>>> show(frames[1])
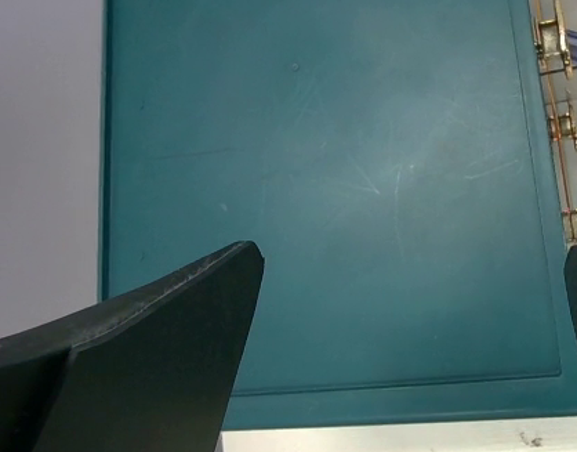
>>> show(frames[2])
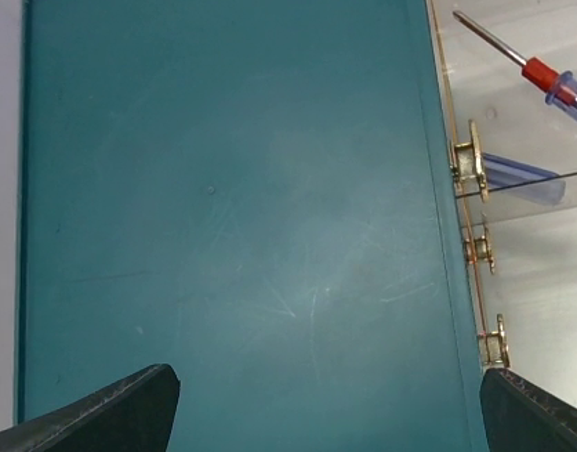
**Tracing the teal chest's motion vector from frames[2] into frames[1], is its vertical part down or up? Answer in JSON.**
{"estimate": "up"}

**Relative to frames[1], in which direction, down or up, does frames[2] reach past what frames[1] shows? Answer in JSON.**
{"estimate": "up"}

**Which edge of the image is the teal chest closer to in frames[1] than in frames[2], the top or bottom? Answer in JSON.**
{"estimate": "top"}

